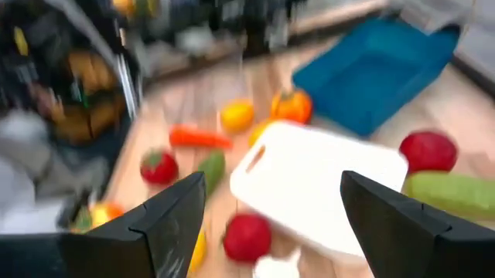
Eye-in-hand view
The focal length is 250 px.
### how far is the dark red fruit at pixel column 428, row 149 away from the gripper tips
(A) 31.4 centimeters
(B) 64.0 centimeters
(A)

### What side-to-side motion aligns the claw with the white tray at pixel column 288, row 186?
(A) left 4.9 centimeters
(B) right 4.9 centimeters
(B)

### How much does the wrist need to advance for the fingertips to be even with the white tray?
(A) 24.0 centimeters
(B) 83.0 centimeters
(C) 12.9 centimeters
(D) 44.7 centimeters
(A)

### I want to point straight at the white tray. In my camera view, up or down?
(A) up
(B) down
(B)

